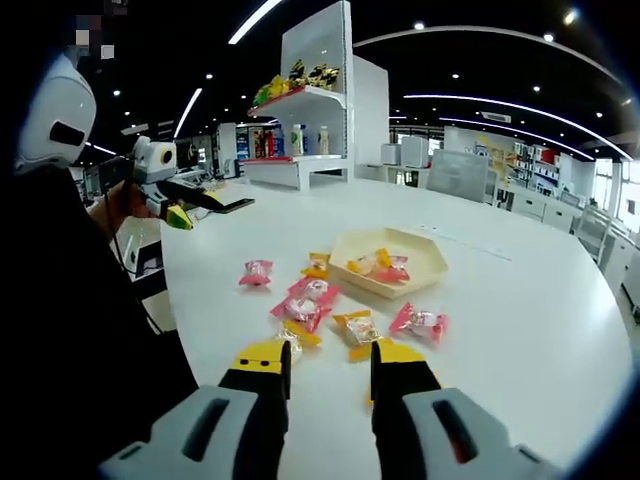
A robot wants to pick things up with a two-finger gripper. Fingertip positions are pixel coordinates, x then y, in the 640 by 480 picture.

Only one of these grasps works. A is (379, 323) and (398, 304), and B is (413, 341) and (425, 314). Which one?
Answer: B

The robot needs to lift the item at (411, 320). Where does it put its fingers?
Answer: [[391, 315], [449, 338]]

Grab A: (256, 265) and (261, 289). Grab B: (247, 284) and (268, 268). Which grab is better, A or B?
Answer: A

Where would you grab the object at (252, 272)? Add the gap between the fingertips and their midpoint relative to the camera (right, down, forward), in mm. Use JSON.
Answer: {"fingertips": [[238, 277], [279, 273]], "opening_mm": 73, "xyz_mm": [-120, 59, 341]}

